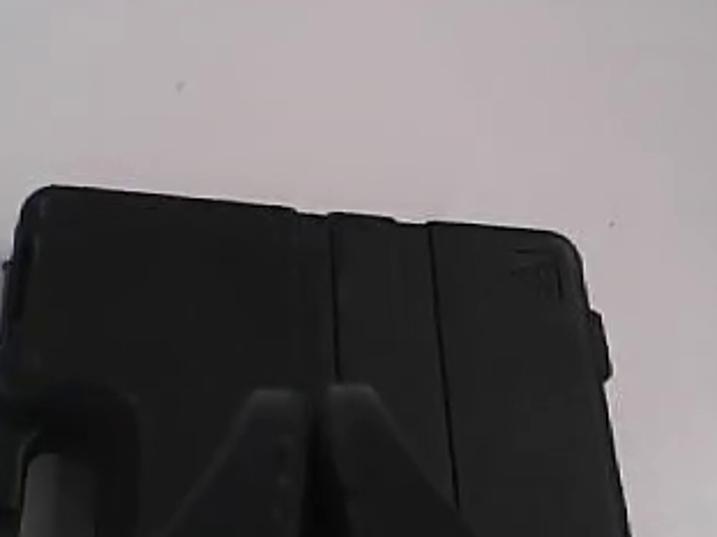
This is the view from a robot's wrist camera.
> nearer the camera? point column 328, row 148 or point column 432, row 533
Point column 432, row 533
> What depth would a depth sensor at the camera report for point column 81, row 220, in inches?
15.8 inches
> Between point column 432, row 533 and point column 81, row 220, what's the distance, in inches?
13.1 inches
> camera to point column 148, row 185 distance pls
Measure in inches.
18.9 inches
> How far away from the viewer does point column 224, row 369 sit, in inches?
15.2 inches
> What is the distance between the camera and point column 434, row 12, in inches?
22.3 inches
> So how far is point column 328, row 148 from point column 224, row 369, in inches?
6.2 inches
> Is the gap between the camera and point column 648, row 489 smaller than 9.5 inches? Yes or no?
No
